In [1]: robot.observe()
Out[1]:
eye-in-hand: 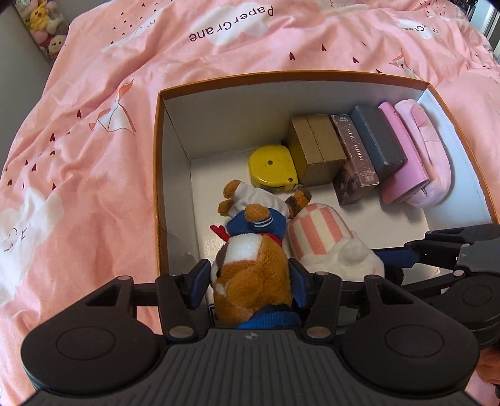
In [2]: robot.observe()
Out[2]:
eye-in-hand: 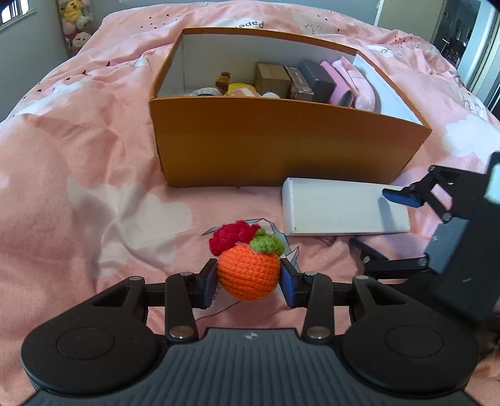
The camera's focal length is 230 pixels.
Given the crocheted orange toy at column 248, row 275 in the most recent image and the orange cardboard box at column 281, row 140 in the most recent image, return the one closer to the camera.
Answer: the crocheted orange toy
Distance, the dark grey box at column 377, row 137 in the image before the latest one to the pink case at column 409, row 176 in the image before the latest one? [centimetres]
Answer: about 4.7 cm
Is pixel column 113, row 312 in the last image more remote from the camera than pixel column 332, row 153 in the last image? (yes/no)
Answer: no
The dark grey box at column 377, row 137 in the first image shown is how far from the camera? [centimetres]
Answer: about 18.3 cm
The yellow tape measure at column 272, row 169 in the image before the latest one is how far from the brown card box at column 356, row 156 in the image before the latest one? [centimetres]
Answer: about 8.4 cm
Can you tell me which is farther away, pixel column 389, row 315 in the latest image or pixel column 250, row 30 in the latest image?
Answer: pixel column 250, row 30 in the latest image
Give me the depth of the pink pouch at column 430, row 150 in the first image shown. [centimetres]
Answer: about 16.7 cm
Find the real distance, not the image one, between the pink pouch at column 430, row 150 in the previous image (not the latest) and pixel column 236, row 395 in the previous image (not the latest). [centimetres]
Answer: about 23.7 cm
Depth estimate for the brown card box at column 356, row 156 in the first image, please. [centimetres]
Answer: about 19.1 cm
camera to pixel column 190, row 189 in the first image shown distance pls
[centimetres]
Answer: about 23.7 cm
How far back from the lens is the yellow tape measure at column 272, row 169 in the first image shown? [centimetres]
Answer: about 23.1 cm
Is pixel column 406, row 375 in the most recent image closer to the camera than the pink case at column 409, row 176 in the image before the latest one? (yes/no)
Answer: yes
